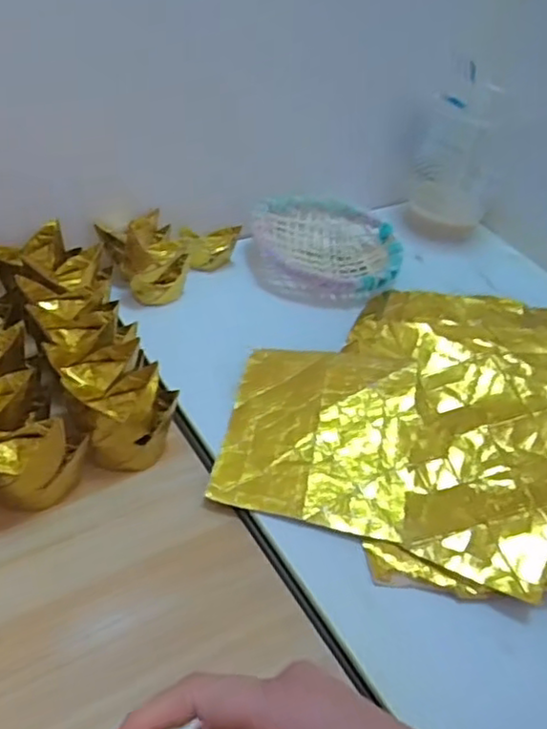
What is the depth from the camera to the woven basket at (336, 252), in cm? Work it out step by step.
Edge pixels: (249, 252), (402, 252)
Physical span parallel to the image plane ≈ 13.2 cm
Span in the image = 402 − 249 = 153 px
Focal length ≈ 670 px
Depth = focal length × physical span / span in the image = 670 × 13.2 / 153 = 57.8 cm
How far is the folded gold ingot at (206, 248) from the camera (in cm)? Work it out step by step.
Edge pixels: (178, 233), (240, 233)
Physical span parallel to the image plane ≈ 5.2 cm
Span in the image = 240 − 178 = 62 px
Depth = focal length × physical span / span in the image = 670 × 5.2 / 62 = 56.2 cm
